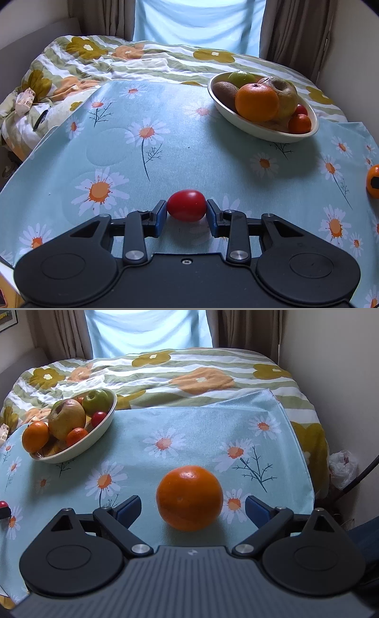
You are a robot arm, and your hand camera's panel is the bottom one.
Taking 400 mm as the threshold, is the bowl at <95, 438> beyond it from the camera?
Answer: no
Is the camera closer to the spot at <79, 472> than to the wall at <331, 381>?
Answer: yes
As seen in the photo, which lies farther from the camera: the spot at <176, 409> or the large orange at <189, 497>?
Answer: the spot at <176, 409>
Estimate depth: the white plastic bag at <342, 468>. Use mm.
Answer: 468 mm
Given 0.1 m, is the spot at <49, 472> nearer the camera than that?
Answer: no
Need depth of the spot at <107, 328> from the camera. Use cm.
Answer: 113.8 cm
